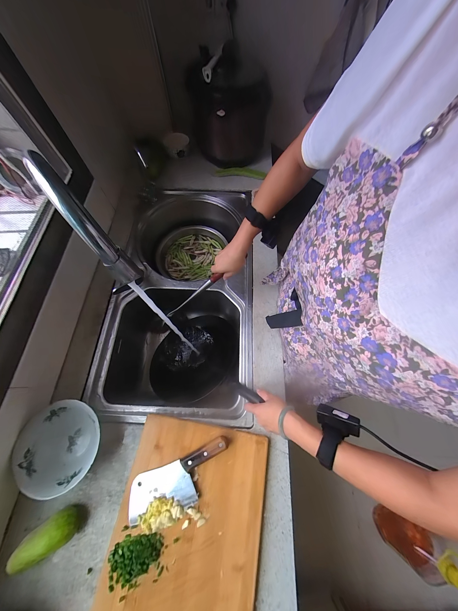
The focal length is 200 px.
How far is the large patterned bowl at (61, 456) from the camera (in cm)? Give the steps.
Edge pixels: (55, 402), (55, 497)
Actual span: about 21.1 cm
Span in the image = 497 - 402 = 95 px
Distance from the camera = focal length * actual span / span in the image = 200 * 21.1 / 95 = 44.4 cm
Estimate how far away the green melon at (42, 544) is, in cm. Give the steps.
Edge pixels: (5, 572), (79, 514)
Actual span: about 18.1 cm
Span in the image = sqrt((79 - 5)^2 + (572 - 514)^2) = 94 px
Distance from the camera = focal length * actual span / span in the image = 200 * 18.1 / 94 = 38.5 cm
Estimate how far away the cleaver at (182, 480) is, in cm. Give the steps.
Edge pixels: (130, 492), (228, 445)
Actual span: about 22.6 cm
Span in the image = sqrt((228 - 130)^2 + (492 - 445)^2) = 109 px
Distance from the camera = focal length * actual span / span in the image = 200 * 22.6 / 109 = 41.5 cm
